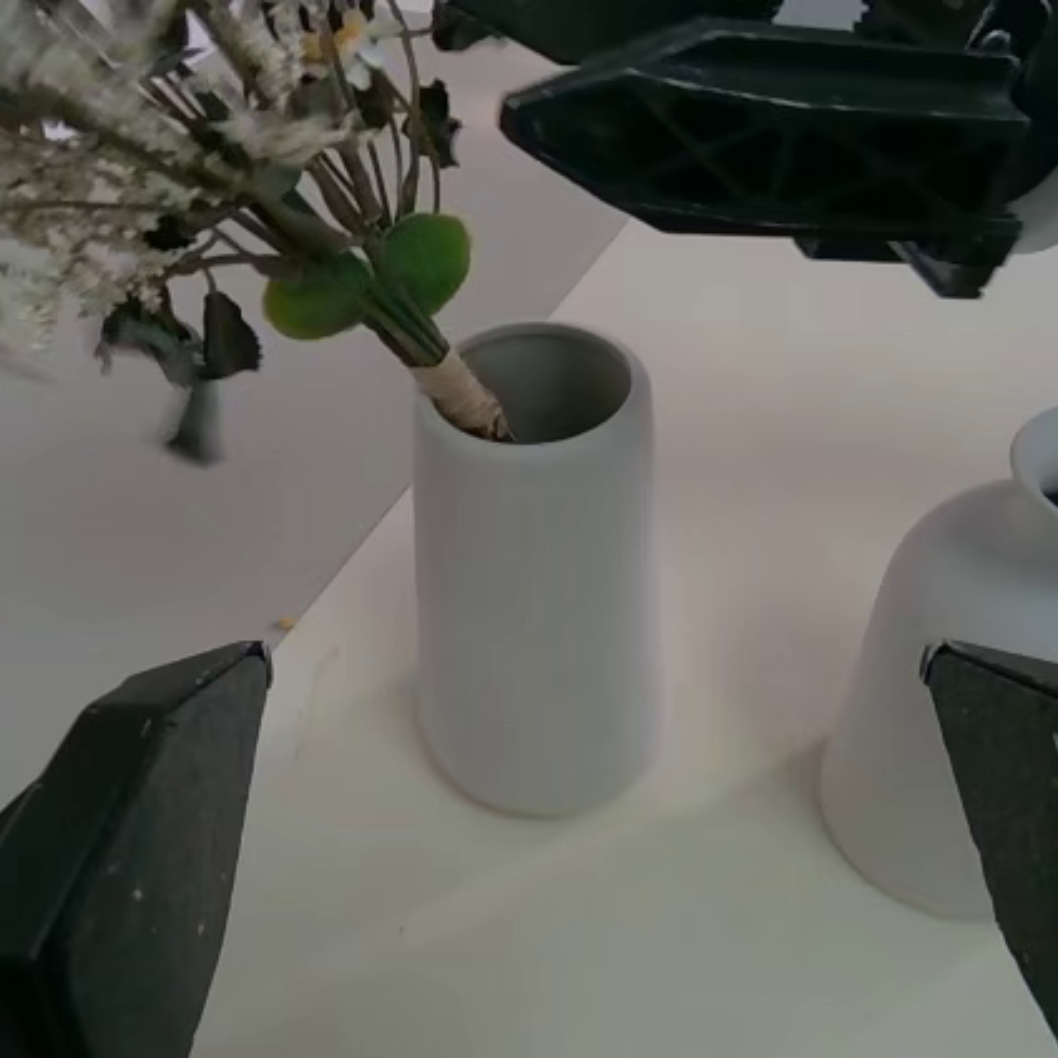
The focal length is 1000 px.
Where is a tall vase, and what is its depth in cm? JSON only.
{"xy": [536, 546], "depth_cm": 23.0}
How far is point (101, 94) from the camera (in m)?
0.137
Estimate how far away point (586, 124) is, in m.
0.127
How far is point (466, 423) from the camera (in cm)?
23.1
